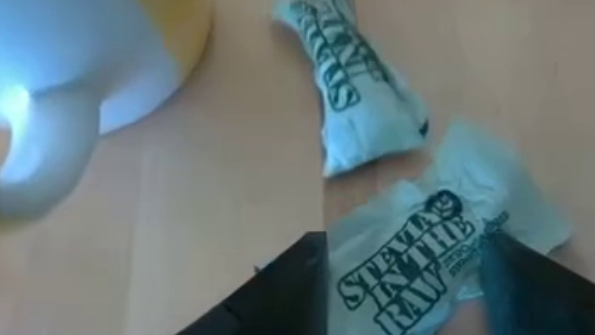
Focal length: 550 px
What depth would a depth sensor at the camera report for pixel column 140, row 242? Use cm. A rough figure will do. The depth at pixel column 140, row 242 is 13 centimeters.
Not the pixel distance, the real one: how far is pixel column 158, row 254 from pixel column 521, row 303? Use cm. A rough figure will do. Going straight from pixel column 158, row 254 to pixel column 521, row 303 covers 8 centimeters.
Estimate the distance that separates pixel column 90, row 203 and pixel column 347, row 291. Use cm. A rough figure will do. The distance of pixel column 90, row 203 from pixel column 347, row 291 is about 7 centimeters.
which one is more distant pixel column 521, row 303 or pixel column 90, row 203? Of the two, pixel column 521, row 303 and pixel column 90, row 203, the farther is pixel column 90, row 203.
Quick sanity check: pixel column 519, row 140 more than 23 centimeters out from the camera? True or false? False.
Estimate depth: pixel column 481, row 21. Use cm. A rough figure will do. The distance from the camera to pixel column 481, row 21 is 13 centimeters.
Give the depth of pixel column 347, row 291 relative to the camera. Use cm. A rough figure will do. Along the camera's viewing axis, pixel column 347, row 291 is 11 centimeters out.
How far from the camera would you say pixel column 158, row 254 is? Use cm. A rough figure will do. From where the picture was taken, pixel column 158, row 254 is about 13 centimeters away.
